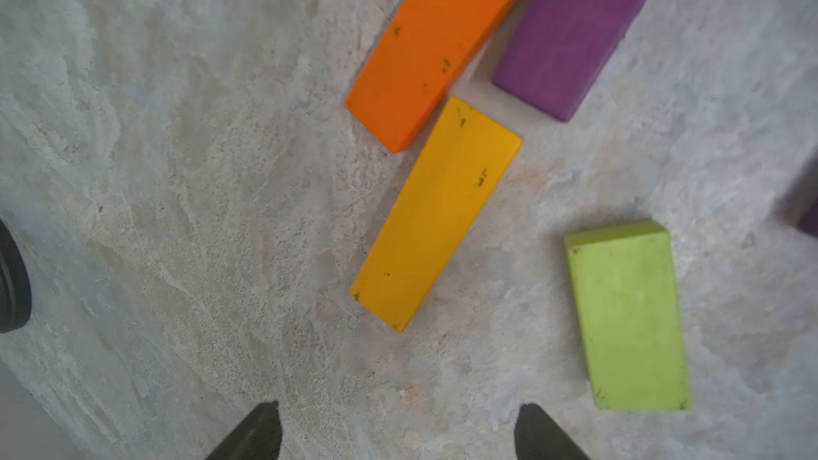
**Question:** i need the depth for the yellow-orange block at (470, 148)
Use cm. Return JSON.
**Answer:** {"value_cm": 12.2}

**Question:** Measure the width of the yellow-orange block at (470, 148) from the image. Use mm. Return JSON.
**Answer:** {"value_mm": 29}

